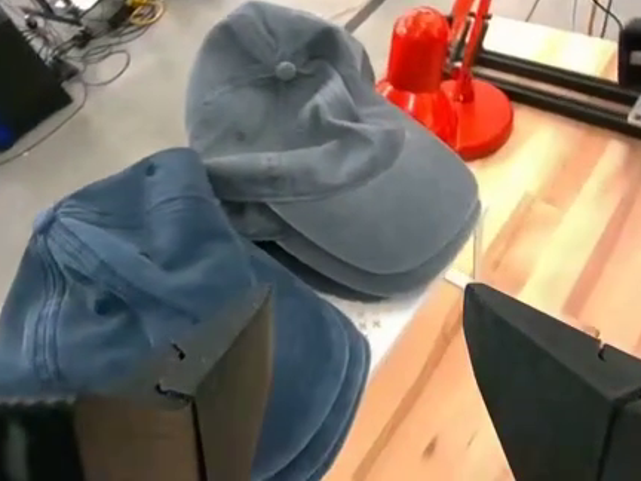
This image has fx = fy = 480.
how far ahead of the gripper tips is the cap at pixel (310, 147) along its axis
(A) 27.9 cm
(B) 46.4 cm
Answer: A
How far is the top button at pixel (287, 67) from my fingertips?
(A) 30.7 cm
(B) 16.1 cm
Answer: A
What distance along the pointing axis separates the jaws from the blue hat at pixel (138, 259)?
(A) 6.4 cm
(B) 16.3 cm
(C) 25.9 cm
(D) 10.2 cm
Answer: B
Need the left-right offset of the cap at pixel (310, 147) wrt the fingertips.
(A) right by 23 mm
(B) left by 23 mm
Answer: B
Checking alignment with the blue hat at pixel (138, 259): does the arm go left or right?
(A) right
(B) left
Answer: B
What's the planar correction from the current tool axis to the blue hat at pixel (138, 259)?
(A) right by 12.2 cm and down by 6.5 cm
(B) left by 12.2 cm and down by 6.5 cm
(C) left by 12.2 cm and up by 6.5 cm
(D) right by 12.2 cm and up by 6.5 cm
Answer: B
